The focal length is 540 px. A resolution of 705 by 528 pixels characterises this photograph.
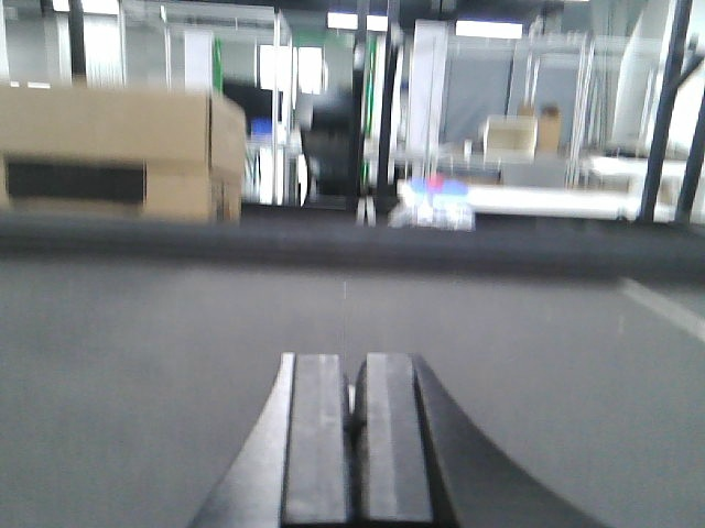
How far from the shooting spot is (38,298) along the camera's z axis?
744 mm

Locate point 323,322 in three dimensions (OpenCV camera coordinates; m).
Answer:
(-0.036, 0.097, 0.685)

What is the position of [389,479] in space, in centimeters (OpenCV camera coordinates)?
(0.6, 3.5, 8.2)

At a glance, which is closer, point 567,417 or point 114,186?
point 567,417

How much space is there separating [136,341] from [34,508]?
272 millimetres

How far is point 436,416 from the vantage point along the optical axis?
9.3 cm

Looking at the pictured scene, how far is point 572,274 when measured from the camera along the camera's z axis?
0.977 m

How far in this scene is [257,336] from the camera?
633mm

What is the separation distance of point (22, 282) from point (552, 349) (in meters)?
0.742

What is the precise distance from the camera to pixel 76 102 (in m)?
0.940

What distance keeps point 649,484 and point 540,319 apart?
0.351m

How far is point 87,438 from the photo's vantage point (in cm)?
42.4

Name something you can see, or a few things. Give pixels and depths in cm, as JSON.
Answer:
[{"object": "belt", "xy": [143, 351], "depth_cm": 58.4}]

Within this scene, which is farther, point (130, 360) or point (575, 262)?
point (575, 262)

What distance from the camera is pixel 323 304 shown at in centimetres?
75.3

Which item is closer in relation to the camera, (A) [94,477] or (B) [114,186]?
(A) [94,477]

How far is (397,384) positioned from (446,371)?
1.609ft

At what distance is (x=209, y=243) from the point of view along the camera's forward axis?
0.959 metres
